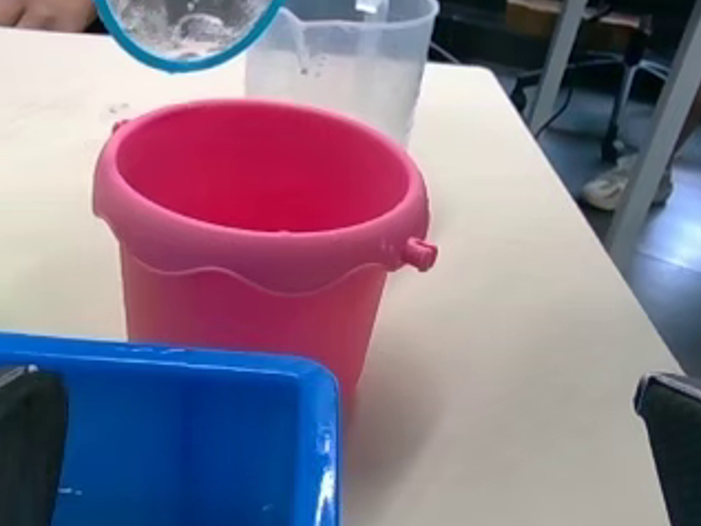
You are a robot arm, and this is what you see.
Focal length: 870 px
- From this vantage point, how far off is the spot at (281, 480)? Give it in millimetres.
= 220
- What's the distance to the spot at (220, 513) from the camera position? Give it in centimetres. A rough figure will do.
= 22
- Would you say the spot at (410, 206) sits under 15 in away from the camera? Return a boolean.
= True
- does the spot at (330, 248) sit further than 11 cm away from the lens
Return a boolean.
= True
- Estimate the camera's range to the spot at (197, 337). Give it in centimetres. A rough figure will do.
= 27
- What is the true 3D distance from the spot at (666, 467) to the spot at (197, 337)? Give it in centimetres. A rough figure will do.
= 19
